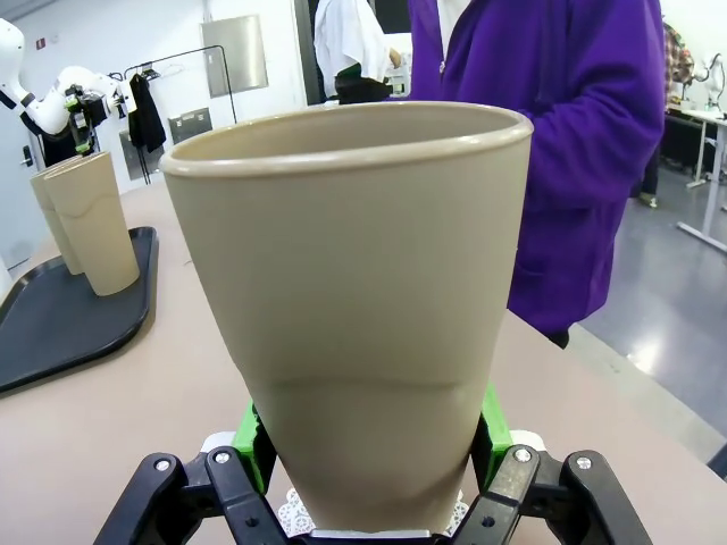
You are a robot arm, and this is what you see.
Operator: Please estimate how far the surface at 368,43 lies from the surface at 369,33. Use centimeters. Leave out the unit.
Robot: 6.4
Operator: What depth would a depth sensor at the camera report for the surface at 478,66? Use centimeters. Leave out the unit.
Robot: 44.3
Operator: Which sits further from the lens, the surface at 116,100 or the surface at 136,513?
Robot: surface at 116,100
Operator: What is the distance between the camera and the surface at 368,43? Use centimeters. Leave out the unit.
Robot: 194.1
Operator: Is the surface at 419,394 or the surface at 369,33 the nearer one?
Robot: surface at 419,394
Operator: What depth would a depth sensor at the camera report for the surface at 317,200? Use centimeters. Leave out the unit.
Robot: 5.4
